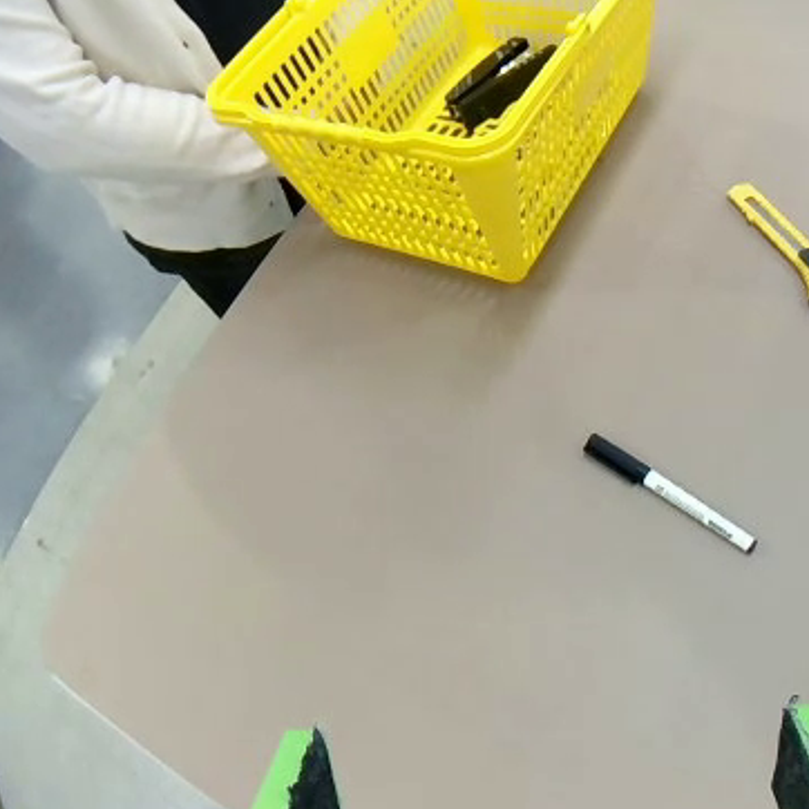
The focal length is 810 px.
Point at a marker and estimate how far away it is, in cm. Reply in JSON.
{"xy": [611, 457], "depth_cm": 55.5}
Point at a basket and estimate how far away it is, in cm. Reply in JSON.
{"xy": [338, 88], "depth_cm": 62.1}
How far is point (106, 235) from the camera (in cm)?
208.0
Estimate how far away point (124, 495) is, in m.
0.620
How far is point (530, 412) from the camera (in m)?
0.589
